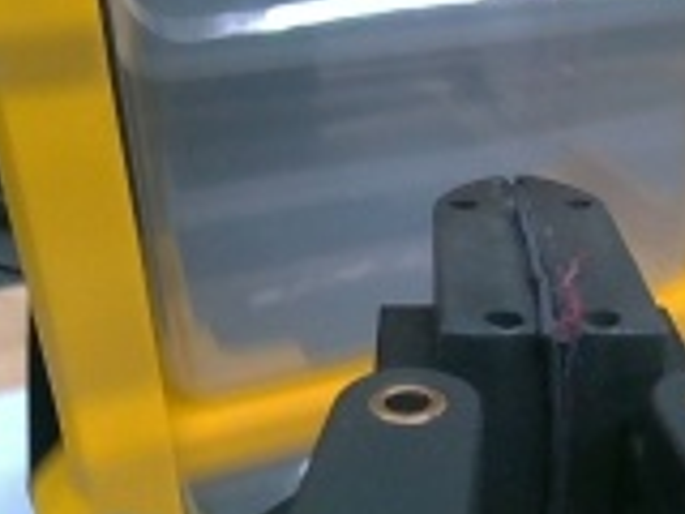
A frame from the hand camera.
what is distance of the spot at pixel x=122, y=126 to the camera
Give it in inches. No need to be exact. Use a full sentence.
In camera coordinates, the spot at pixel x=122, y=126 has a depth of 6 inches.

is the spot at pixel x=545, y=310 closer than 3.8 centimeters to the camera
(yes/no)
No.

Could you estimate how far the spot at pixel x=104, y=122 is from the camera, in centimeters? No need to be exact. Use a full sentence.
From the viewpoint of this photo, the spot at pixel x=104, y=122 is 13 centimeters away.

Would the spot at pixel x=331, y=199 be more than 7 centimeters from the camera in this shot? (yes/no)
Yes.

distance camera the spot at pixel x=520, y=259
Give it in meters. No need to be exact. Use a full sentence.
In camera coordinates, the spot at pixel x=520, y=259 has a depth of 0.10 meters.

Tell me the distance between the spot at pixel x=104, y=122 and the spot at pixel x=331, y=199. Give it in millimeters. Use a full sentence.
The straight-line distance between the spot at pixel x=104, y=122 and the spot at pixel x=331, y=199 is 44 millimeters.

